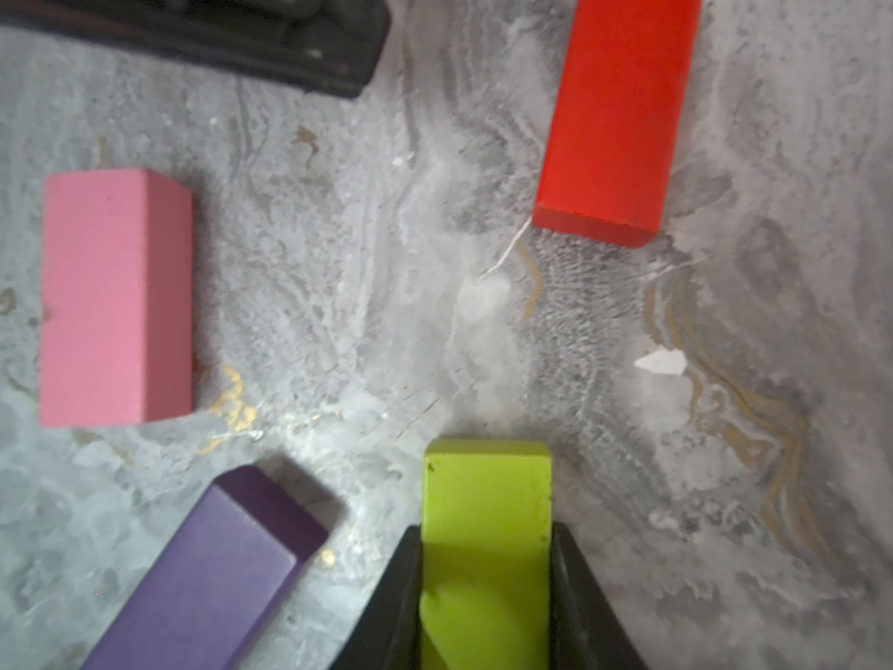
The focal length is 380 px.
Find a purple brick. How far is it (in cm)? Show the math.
Location: (203, 584)
Edges: (155, 561), (259, 635)
Size in pixels = √((259 − 155)² + (635 − 561)²) = 128 px
True size ≈ 2.9 cm
Depth = focal length × true size ÷ size in pixels = 380 × 2.9 ÷ 128 = 8.6 cm
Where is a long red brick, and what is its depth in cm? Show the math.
Location: (612, 117)
Edges: (556, 103), (679, 126)
Size in pixels = √((679 − 556)² + (126 − 103)²) = 125 px
True size ≈ 2.9 cm
Depth = focal length × true size ÷ size in pixels = 380 × 2.9 ÷ 125 = 8.8 cm
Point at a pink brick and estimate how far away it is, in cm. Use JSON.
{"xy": [116, 298], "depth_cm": 9.2}
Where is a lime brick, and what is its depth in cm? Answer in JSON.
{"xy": [487, 502], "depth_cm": 8.2}
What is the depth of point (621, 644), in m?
0.061
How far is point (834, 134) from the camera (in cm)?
10.1
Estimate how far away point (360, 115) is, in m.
0.108
